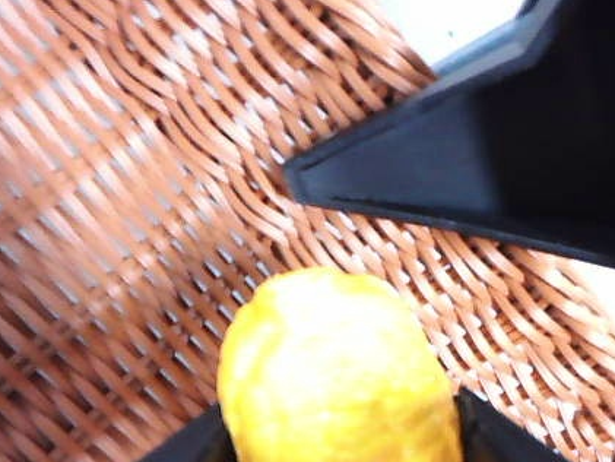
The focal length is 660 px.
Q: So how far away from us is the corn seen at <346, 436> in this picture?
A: 133 mm
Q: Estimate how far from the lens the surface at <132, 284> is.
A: 189 mm
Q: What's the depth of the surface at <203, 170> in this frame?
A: 198 mm
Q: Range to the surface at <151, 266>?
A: 191 mm
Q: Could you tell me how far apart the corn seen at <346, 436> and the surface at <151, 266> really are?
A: 84 mm
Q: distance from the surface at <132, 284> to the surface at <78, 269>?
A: 14 mm
